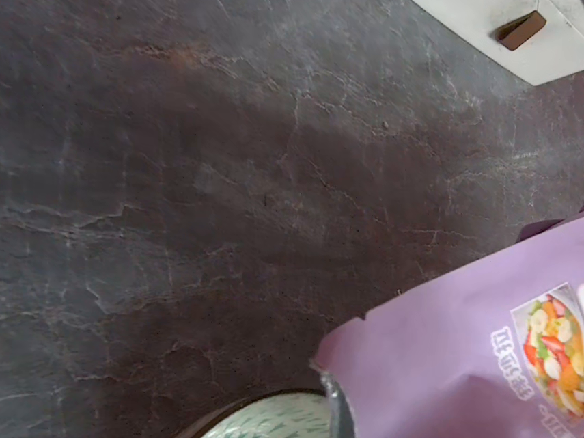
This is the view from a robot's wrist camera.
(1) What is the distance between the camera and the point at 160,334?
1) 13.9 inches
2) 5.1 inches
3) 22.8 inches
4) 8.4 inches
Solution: 4) 8.4 inches
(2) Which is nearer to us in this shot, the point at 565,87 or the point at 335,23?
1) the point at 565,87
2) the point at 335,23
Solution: 2) the point at 335,23
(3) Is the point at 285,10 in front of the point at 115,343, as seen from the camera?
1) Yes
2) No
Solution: 2) No
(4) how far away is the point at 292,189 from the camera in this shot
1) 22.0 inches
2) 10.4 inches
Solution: 2) 10.4 inches
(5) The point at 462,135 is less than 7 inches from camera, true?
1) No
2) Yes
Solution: 1) No
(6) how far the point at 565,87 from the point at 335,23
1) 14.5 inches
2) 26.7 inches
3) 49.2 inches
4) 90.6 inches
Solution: 1) 14.5 inches
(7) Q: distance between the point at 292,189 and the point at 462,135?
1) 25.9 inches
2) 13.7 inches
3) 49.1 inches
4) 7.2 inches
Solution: 4) 7.2 inches
